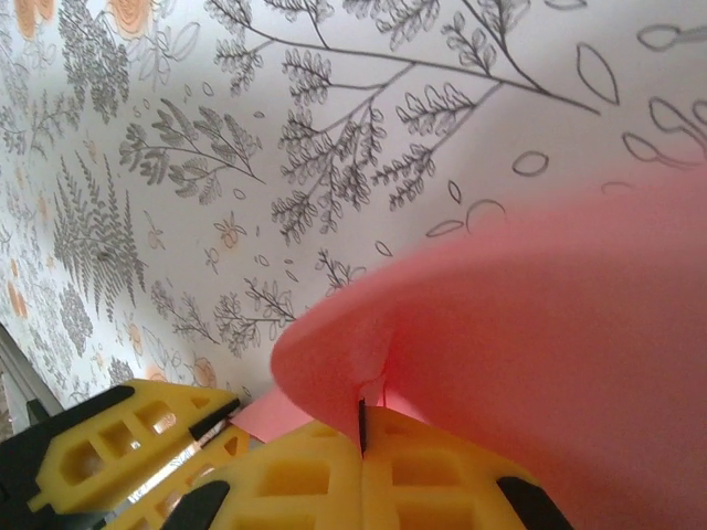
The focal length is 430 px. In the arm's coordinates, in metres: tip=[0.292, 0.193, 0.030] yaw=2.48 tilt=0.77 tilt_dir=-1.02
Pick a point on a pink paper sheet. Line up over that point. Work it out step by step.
Pink paper sheet: pixel (544, 336)
Going straight down, the gripper lands at: (400, 404)
Error right in the image ~ 0.032 m
Error up in the image ~ 0.025 m
Image right, in the arm's axes = (cos(yaw), sin(yaw)) = (cos(2.48), sin(2.48)) = (-0.789, 0.614)
Image up, in the arm's axes = (-sin(yaw), cos(yaw)) = (-0.614, -0.789)
Move = error right * image right + error up * image up = 0.032 * (-0.789, 0.614) + 0.025 * (-0.614, -0.789) = (-0.041, 0.000) m
Goal = tip + move = (0.292, 0.193) + (-0.041, 0.000) = (0.251, 0.193) m
Length of the move = sqrt((-0.041)**2 + 0.000**2) = 0.041 m
Lined up before the move (within 0.02 m)? 0.041 >= 0.02, so no
